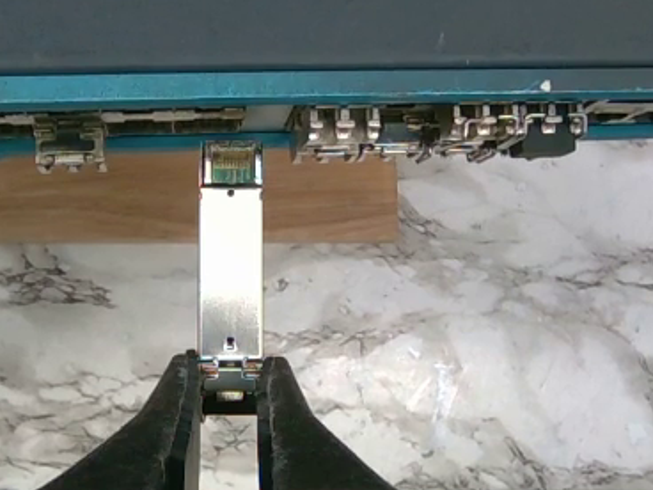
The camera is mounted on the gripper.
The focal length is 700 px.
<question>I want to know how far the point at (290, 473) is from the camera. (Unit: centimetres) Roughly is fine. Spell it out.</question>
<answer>Eight centimetres.</answer>
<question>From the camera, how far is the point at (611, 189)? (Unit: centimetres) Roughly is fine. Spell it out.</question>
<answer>Forty-eight centimetres.</answer>
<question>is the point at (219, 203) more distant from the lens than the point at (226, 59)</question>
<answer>Yes.</answer>
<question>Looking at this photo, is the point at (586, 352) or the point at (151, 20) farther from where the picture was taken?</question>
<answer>The point at (586, 352).</answer>
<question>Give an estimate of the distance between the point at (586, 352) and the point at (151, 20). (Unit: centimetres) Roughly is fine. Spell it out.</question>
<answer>Forty centimetres.</answer>
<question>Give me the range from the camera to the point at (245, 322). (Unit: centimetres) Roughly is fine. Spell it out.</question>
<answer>Fifteen centimetres.</answer>
